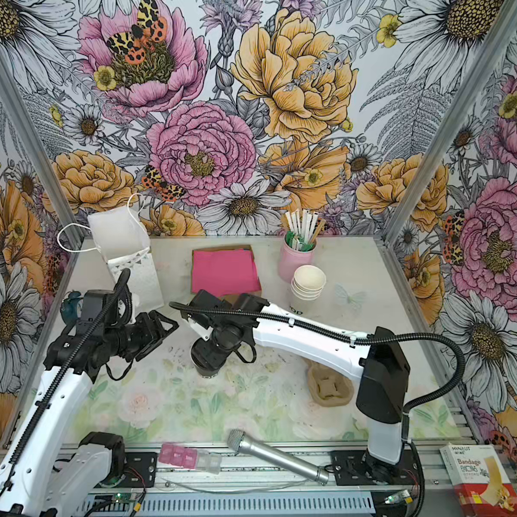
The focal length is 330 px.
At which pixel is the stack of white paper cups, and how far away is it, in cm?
(307, 282), 95.0 cm
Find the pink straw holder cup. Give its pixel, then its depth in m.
(294, 253), 0.995 m
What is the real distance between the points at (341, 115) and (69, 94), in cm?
74.5
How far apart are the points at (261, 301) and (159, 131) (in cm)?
64.6
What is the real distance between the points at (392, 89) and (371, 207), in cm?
40.9
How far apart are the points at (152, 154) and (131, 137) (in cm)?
7.8
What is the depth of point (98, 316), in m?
0.520
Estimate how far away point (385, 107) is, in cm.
90.9
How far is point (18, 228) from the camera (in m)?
0.911
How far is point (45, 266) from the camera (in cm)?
105.6
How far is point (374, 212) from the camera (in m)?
1.196
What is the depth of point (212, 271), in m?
1.093
